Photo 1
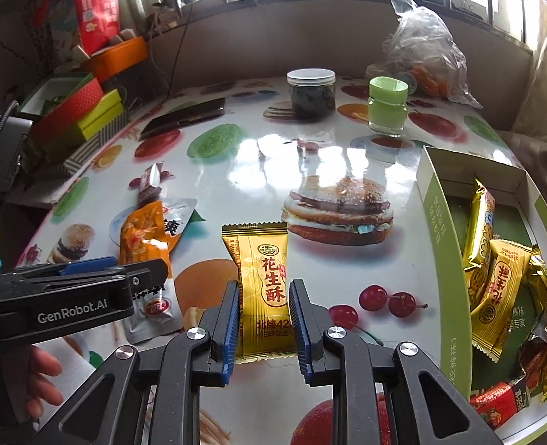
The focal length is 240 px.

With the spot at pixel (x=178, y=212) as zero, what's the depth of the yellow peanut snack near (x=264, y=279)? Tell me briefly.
Just about -3.8 inches.

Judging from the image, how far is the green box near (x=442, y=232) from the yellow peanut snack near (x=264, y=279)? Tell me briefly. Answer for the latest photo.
Straight line: 5.0 inches.

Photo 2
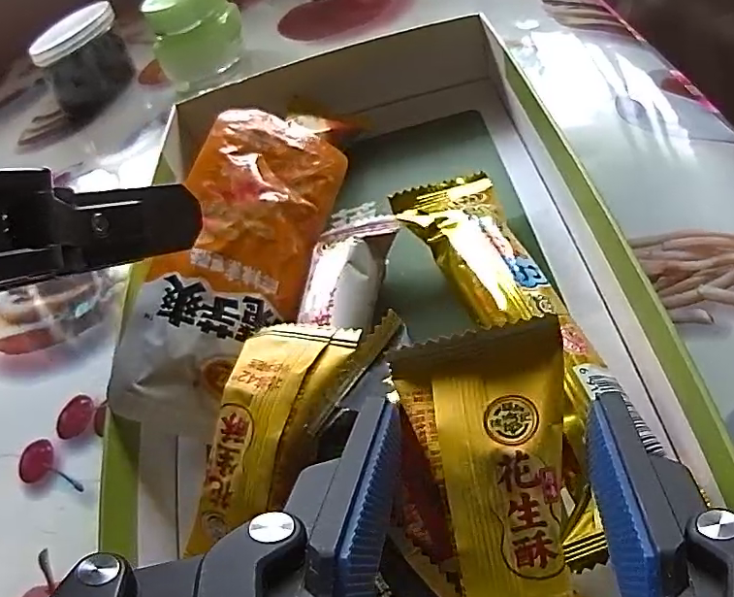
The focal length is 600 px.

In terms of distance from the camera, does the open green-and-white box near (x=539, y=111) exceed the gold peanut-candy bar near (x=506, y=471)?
yes

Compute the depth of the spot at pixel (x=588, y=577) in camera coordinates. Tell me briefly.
I'd say 4.6 inches.

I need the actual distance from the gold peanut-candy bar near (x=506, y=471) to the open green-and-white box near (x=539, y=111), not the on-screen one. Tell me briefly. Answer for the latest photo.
About 4.9 inches.

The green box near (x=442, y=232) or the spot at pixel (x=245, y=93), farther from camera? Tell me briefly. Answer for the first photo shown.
The spot at pixel (x=245, y=93) is more distant.

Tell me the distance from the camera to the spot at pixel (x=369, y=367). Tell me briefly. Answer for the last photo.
6.1 inches or so.

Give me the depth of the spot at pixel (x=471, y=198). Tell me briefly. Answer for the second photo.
The camera is 7.5 inches from the spot at pixel (x=471, y=198).

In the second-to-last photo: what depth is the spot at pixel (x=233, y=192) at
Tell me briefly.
Roughly 9.0 inches.

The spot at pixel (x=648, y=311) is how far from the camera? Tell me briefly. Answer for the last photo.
About 5.2 inches.

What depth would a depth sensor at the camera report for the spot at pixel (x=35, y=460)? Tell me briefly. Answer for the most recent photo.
Close to 7.9 inches.

